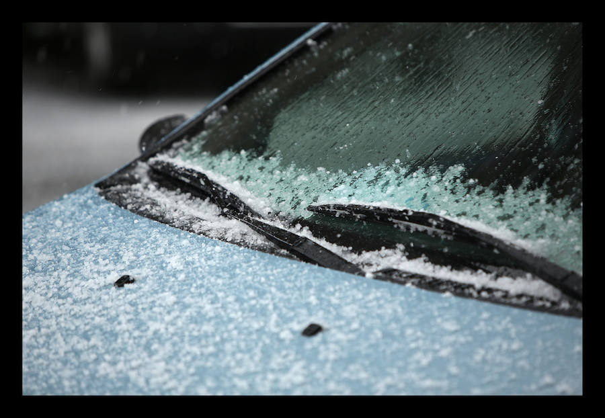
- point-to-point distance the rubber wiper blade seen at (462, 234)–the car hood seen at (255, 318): 0.31 m
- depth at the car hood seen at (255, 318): 1.13 m
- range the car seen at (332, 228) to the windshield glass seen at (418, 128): 0.24 m
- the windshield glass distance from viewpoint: 1.38 m
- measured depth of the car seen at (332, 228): 1.29 m
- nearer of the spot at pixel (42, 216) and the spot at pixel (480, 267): the spot at pixel (480, 267)
